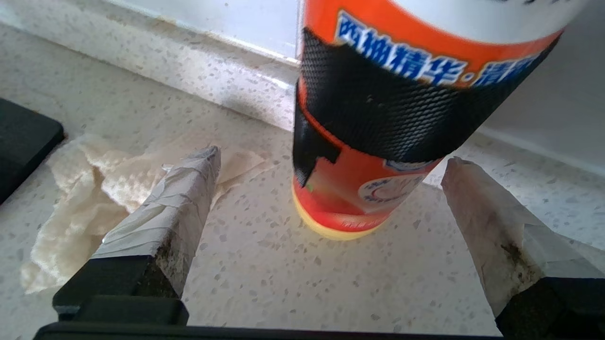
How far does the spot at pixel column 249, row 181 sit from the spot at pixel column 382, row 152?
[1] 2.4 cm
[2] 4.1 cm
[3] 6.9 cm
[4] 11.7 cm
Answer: 4
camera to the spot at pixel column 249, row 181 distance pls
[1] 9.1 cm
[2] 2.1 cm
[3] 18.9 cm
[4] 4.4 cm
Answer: 3
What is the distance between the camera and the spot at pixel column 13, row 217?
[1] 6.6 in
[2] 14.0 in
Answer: 1
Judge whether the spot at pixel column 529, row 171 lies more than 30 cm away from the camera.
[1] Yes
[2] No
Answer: 2
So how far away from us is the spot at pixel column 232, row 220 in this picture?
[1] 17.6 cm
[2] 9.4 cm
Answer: 1
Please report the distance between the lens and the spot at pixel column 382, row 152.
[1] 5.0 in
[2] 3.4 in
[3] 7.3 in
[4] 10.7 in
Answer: 2
